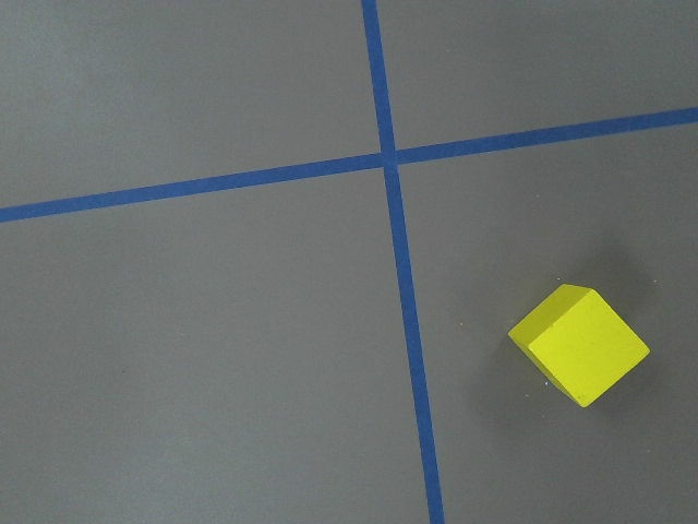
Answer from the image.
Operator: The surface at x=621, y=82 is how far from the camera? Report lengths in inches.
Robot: About 13.2 in from the camera.
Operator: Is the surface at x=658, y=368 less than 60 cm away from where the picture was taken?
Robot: yes
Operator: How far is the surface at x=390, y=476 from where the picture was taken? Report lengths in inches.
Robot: That's 13.7 in.
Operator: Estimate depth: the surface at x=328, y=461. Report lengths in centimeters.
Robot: Estimated at 35.0 cm.
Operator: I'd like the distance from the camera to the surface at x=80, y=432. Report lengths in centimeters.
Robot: The camera is 36.0 cm from the surface at x=80, y=432.
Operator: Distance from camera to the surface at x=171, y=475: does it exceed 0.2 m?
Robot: yes
